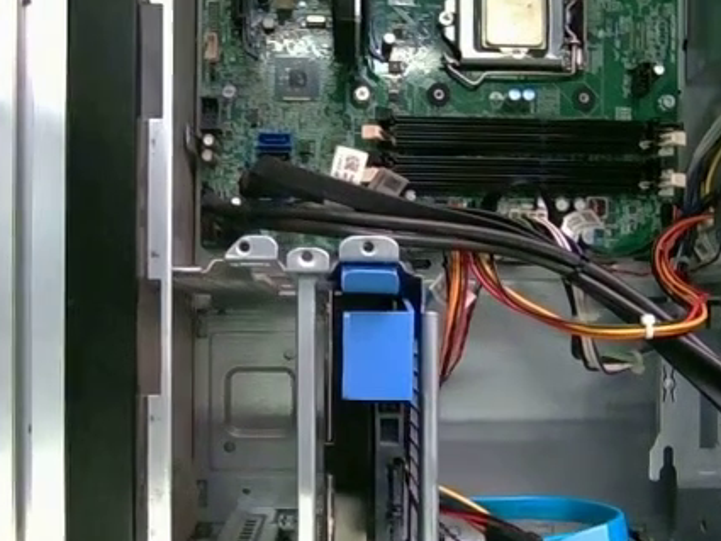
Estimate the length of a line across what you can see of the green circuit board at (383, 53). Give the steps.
True size ≈ 24.1 cm
Edges: (204, 53), (679, 53)
Size in the image = 679 − 204 = 475 px
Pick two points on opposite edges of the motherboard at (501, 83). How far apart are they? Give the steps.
True size ≈ 24.3 cm
Edges: (199, 83), (677, 83)
Size in the image = 677 − 199 = 478 px
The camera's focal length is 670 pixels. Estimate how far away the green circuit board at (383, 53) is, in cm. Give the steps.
Depth = focal length × true size / size in the image = 670 × 24.1 / 475 = 34.0 cm
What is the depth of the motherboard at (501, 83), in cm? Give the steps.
Depth = focal length × true size / size in the image = 670 × 24.3 / 478 = 34.1 cm
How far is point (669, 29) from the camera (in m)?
0.342
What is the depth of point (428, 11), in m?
0.336
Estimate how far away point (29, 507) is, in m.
0.348
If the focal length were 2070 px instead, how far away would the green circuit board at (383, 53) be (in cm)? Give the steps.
Depth = focal length × true size / size in the image = 2070 × 24.1 / 475 = 105.0 cm
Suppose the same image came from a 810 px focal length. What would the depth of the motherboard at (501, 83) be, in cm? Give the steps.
Depth = focal length × true size / size in the image = 810 × 24.3 / 478 = 41.2 cm
